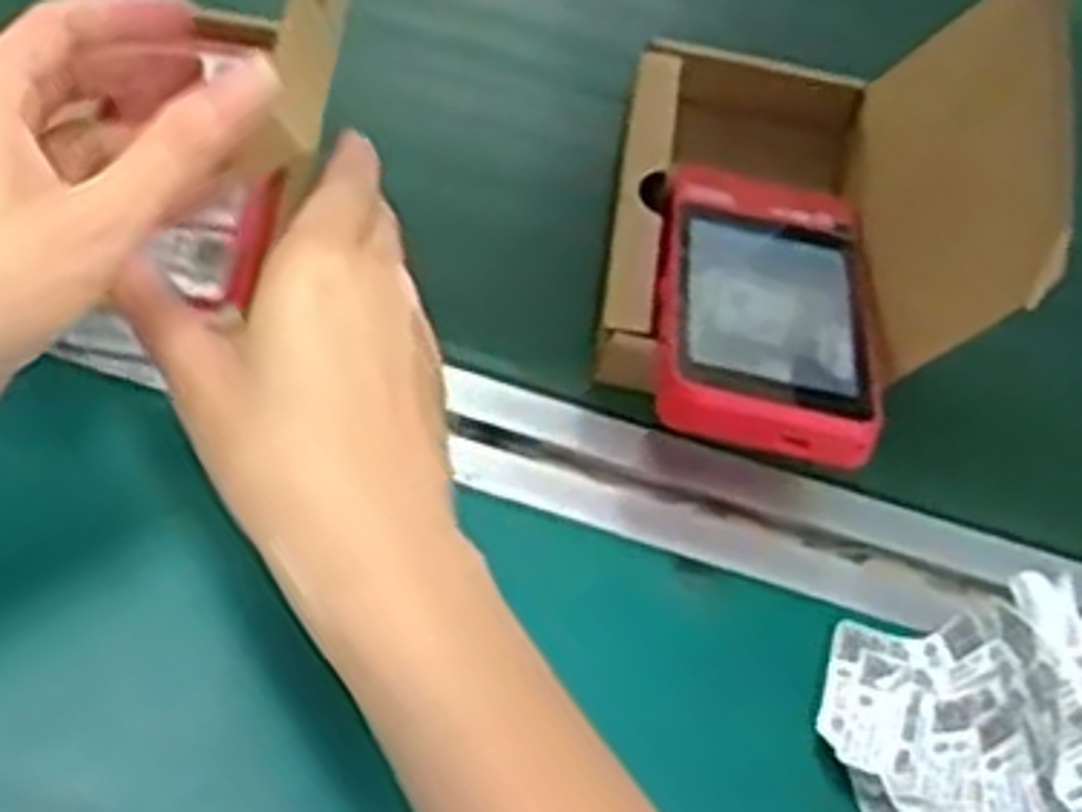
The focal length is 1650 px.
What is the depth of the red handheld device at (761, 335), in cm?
50.8
